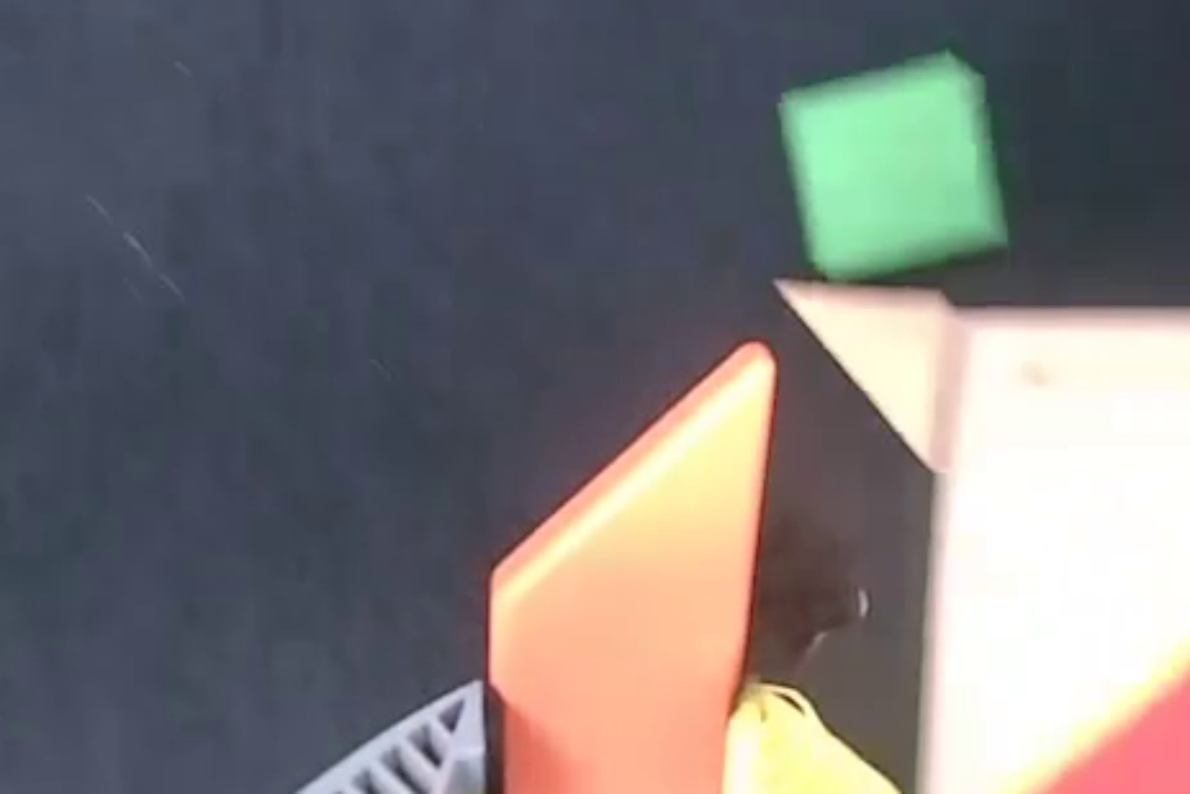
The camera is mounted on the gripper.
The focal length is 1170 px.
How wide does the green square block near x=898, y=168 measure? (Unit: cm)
My estimate is 3.8 centimetres.
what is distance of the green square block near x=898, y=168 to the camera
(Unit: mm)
About 230 millimetres from the camera.
